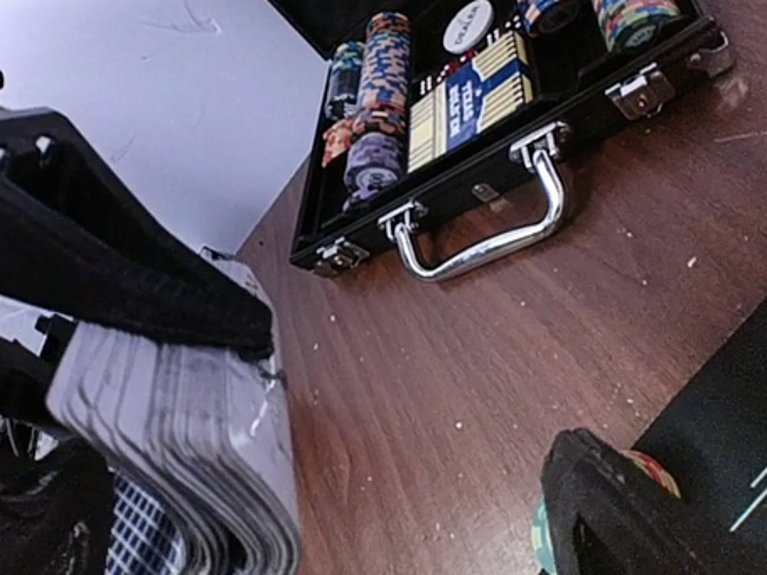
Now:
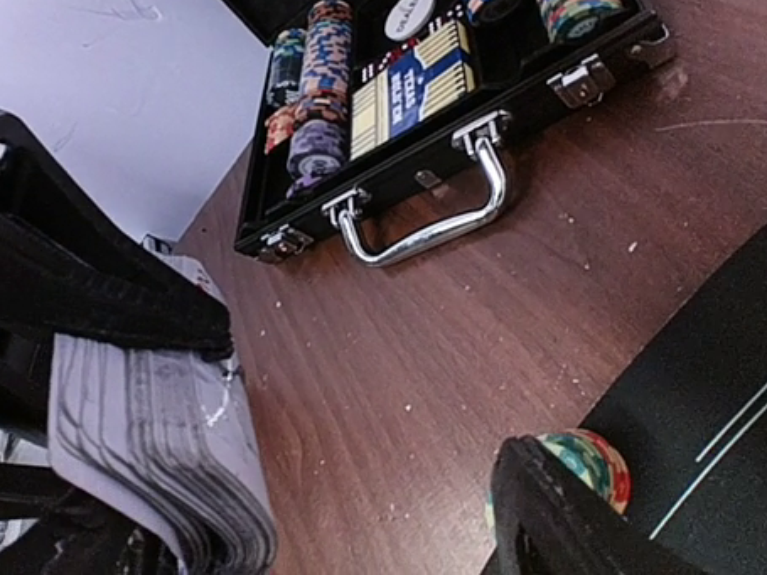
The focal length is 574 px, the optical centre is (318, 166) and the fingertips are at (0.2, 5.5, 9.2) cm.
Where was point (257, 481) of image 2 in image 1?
[284, 483]
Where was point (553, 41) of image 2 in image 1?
[611, 50]
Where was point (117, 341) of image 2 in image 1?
[151, 334]
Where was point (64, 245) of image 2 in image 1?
[104, 239]
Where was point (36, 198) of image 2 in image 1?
[79, 194]
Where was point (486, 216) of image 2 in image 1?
[543, 230]
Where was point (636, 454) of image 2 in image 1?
[688, 480]
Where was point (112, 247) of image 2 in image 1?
[153, 242]
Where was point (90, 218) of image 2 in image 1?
[133, 214]
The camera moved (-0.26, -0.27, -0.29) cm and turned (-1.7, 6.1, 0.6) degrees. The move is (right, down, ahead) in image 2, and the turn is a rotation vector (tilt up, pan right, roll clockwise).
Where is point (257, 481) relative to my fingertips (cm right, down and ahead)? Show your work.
Same point in image 1: (284, 483)
Lens distortion: too large to triangulate
Depth ≈ 8.5 cm
Right of the camera ≈ -1.0 cm
Down from the camera ≈ 5.2 cm
From the fingertips = (right, down, depth) − fingertips = (-1.0, 5.2, 8.5) − (0.2, 5.5, 9.2) = (-1.2, -0.3, -0.7) cm
Between the fingers? yes
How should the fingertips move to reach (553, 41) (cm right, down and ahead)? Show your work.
Same point in image 1: (611, 50)
Lens distortion: too large to triangulate
Depth ≈ 24.0 cm
Right of the camera ≈ 10.6 cm
Down from the camera ≈ -5.6 cm
From the fingertips = (right, down, depth) − fingertips = (10.6, -5.6, 24.0) − (0.2, 5.5, 9.2) = (10.4, -11.1, 14.8) cm
Between the fingers? no
